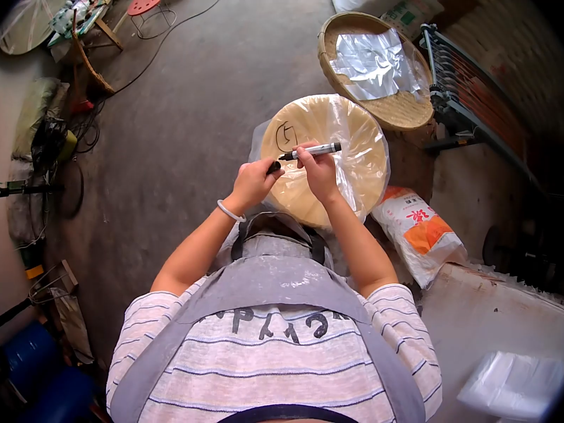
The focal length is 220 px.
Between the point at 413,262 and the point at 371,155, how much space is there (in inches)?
27.68

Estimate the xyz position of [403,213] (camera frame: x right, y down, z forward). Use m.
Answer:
(0.686, 0.009, 1.088)

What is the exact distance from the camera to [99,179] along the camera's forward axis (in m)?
1.191

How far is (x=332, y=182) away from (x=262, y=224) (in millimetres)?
300

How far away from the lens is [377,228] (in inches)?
58.08

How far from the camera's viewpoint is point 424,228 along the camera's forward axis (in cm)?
92.5

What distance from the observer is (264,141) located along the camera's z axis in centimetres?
55.3

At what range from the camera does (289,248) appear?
462 millimetres

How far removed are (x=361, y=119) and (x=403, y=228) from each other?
0.743 meters

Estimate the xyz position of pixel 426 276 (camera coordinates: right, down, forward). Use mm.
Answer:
(731, 323, 883)

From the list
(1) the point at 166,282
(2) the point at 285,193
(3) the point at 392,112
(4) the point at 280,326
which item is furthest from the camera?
(3) the point at 392,112

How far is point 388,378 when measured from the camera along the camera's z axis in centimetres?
14.5

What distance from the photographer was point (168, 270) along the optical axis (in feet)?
1.101

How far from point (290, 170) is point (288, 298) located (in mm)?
385

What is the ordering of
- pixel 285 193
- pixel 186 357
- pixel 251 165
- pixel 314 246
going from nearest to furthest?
1. pixel 186 357
2. pixel 251 165
3. pixel 314 246
4. pixel 285 193

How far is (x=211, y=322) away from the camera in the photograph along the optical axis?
0.198m

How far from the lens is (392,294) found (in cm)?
29.4

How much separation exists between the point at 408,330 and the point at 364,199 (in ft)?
1.385

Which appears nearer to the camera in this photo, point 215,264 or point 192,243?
point 192,243

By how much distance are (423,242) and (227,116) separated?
1331 mm

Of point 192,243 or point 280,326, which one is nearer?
point 280,326

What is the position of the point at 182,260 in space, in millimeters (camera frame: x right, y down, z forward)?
(-174, 86, 346)

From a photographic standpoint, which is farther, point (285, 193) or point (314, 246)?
point (285, 193)
